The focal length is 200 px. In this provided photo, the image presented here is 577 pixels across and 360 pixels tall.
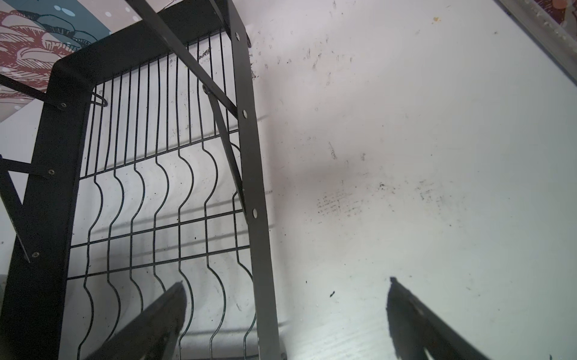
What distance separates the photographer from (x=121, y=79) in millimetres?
324

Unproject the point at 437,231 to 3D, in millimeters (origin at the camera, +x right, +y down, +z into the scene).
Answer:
(139, 48, 188)

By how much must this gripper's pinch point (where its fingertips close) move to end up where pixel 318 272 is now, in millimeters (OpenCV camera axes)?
(33, 41, 112)

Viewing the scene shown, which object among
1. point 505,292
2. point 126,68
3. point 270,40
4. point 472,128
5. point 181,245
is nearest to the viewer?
point 505,292

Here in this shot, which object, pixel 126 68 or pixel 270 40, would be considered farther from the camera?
pixel 126 68

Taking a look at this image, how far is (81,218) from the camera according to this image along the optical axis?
0.276 meters

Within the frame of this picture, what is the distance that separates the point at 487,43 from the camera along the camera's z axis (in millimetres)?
211

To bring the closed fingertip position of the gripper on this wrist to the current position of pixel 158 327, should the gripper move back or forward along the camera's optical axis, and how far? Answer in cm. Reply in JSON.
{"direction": "back", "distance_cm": 2.1}

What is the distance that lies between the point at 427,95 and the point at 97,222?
1.407 ft

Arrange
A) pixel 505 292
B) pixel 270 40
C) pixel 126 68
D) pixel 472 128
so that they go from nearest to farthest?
pixel 505 292 < pixel 472 128 < pixel 270 40 < pixel 126 68

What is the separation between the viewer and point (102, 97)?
328 mm

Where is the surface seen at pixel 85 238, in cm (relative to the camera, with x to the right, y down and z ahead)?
(-26.8, 7.6, 26.9)

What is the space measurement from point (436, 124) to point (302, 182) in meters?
0.149

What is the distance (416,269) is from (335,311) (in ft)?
0.275

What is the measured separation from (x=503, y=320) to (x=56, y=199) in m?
0.494

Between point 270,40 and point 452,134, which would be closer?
point 452,134

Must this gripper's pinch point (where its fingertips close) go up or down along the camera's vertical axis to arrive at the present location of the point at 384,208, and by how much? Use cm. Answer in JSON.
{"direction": "up", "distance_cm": 2.1}

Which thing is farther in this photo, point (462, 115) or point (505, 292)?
point (462, 115)

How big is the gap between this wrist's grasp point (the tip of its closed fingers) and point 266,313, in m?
0.090

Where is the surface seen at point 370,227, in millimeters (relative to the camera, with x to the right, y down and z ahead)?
(83, 48, 204)

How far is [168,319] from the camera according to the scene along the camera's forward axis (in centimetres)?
8.0

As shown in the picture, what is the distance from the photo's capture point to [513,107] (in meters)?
0.193

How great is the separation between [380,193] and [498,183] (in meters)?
0.100

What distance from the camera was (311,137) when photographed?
0.239 m

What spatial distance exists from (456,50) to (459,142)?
0.099 meters

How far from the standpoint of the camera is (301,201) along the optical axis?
22.7 cm

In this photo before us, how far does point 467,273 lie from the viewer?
0.176m
